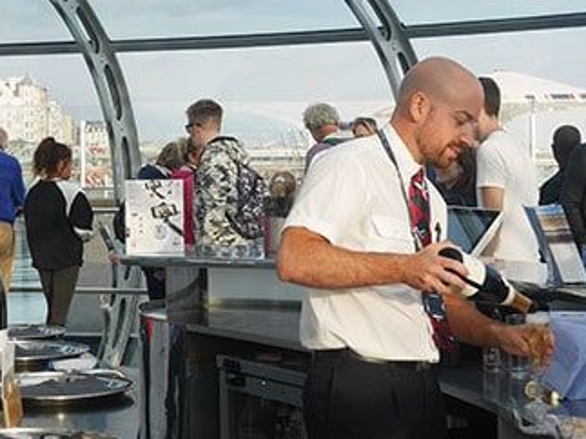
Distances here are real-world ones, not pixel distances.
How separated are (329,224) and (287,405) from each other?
1.85m

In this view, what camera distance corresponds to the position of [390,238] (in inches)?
133

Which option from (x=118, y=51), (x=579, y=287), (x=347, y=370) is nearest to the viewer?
(x=347, y=370)

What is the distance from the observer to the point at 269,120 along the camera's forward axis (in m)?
11.8

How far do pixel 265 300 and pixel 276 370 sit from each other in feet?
1.98

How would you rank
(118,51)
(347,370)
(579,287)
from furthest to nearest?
1. (118,51)
2. (579,287)
3. (347,370)

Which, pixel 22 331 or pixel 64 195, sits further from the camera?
pixel 64 195

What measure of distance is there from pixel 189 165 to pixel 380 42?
310cm

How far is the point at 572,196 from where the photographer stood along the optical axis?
7795mm

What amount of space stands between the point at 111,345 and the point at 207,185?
562 cm

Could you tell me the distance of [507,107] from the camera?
34.5 ft

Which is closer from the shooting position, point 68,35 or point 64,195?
point 64,195

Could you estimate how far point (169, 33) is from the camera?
1160 cm

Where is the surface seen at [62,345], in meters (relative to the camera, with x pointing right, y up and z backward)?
(-0.63, -0.34, -3.80)

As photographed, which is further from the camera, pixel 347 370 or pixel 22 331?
pixel 22 331

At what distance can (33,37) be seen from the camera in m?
11.9

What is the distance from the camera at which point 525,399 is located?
357 centimetres

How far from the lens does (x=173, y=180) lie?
6283 millimetres

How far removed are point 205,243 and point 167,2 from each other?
5.69 m

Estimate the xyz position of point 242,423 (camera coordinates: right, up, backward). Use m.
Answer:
(-0.19, -0.77, -5.29)

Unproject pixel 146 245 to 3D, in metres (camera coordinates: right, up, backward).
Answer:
(-0.64, -0.11, -6.03)

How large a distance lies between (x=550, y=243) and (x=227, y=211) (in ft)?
8.20

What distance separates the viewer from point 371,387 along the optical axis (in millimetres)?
3341
